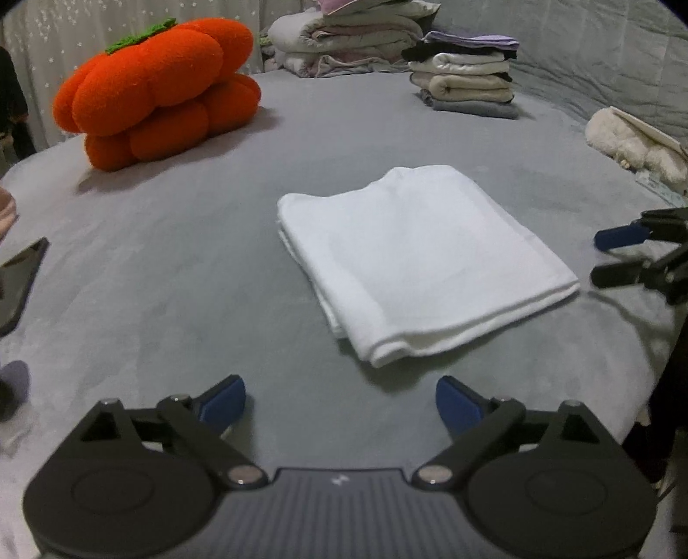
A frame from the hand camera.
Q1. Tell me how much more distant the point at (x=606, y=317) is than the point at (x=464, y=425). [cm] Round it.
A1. 7 cm

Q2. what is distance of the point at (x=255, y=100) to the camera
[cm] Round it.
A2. 53 cm

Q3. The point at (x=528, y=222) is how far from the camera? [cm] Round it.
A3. 26 cm

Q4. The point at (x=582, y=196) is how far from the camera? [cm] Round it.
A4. 31 cm

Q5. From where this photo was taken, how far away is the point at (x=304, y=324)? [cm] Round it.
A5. 18 cm

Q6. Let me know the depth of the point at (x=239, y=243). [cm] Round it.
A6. 24 cm

